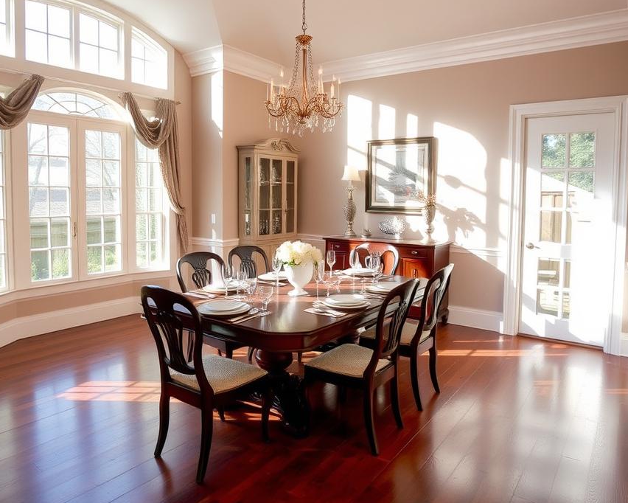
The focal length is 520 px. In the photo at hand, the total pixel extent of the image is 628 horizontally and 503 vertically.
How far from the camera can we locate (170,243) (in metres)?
6.34

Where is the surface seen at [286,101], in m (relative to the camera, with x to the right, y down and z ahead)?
(-0.20, -1.10, 3.80)

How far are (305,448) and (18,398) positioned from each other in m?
2.15

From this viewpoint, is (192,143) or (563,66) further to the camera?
(192,143)

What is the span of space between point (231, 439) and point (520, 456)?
5.49ft

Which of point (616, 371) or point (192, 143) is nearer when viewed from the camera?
point (616, 371)

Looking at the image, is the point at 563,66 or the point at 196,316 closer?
the point at 196,316

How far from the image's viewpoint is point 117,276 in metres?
5.91

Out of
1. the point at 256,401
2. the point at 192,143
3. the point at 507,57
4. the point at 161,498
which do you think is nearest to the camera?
the point at 161,498

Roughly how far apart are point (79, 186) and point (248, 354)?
2662 millimetres

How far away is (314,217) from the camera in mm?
6877

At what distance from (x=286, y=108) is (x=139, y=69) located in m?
3.00

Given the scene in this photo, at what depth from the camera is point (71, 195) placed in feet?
17.7

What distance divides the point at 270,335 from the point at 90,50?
14.2ft

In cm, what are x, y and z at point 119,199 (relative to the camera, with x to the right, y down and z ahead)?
(-222, -59, 587)

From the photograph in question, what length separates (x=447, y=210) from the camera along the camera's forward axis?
5.87 m

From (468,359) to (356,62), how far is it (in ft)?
12.1

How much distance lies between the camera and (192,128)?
251 inches

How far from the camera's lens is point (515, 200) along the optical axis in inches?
213

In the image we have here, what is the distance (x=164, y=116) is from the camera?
5.96 metres

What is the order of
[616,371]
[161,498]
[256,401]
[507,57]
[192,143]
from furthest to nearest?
1. [192,143]
2. [507,57]
3. [616,371]
4. [256,401]
5. [161,498]

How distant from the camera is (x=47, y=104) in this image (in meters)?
5.12

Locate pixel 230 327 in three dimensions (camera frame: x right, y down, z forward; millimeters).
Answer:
(-466, 424, 2881)
